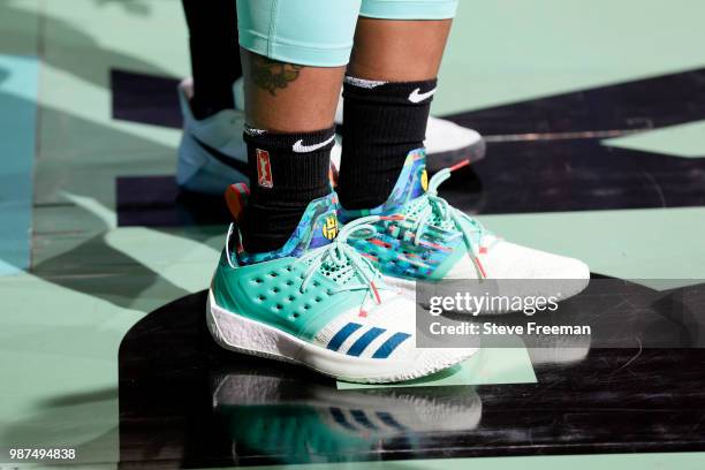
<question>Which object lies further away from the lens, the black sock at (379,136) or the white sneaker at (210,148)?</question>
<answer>the white sneaker</answer>
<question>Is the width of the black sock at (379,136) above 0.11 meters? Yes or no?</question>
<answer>no</answer>
